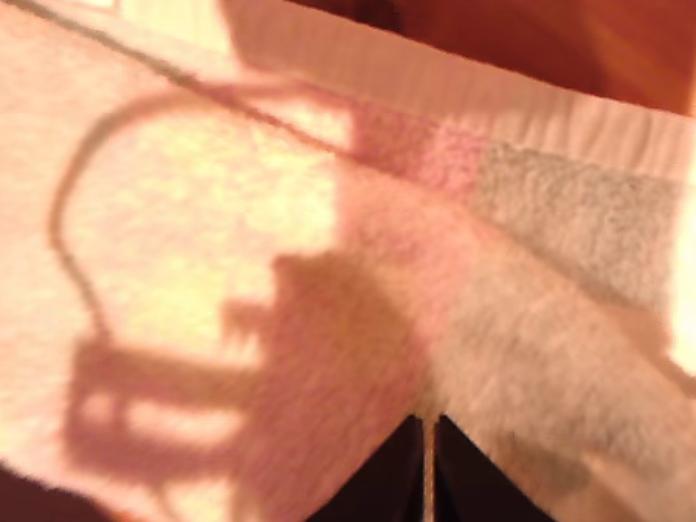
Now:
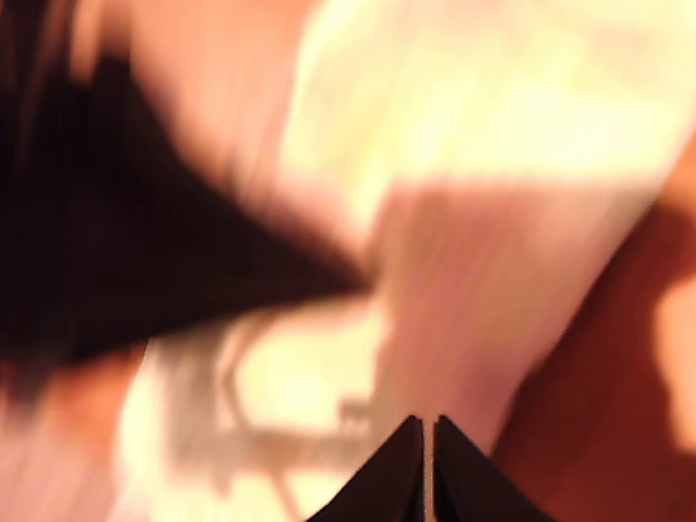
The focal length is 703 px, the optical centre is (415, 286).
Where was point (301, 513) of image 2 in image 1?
[31, 324]
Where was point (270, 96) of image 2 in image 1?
out of view
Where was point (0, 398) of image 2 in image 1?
moved
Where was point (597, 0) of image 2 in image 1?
out of view
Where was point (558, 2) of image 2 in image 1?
out of view
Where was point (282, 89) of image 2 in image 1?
out of view
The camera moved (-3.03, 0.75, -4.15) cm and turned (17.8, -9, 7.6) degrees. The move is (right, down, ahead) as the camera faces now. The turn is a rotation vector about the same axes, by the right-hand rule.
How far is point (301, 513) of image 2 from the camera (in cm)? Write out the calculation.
Same point in image 1: (31, 324)
Lens distortion: small
With the camera's turn undone = (31, 324) rotated by (-17.8, 9, -7.6) degrees = (164, 588)
Disparity in x = 164 - 301 = -137 px
Pixels from centre = 164 - 415 = -251 px
Depth = (focal length * move right - pixels from centre * move ahead) / disparity = (703 * (-3.03) - (-251) * (-4.15)) / (-137) = (-2130.09 - 1041.65) / (-137) = -3171.74 / (-137) = 23.2 cm
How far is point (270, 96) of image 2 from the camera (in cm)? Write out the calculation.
Same point in image 1: out of view, so can't triangulate
Depth by eye ≈ 25.0 cm
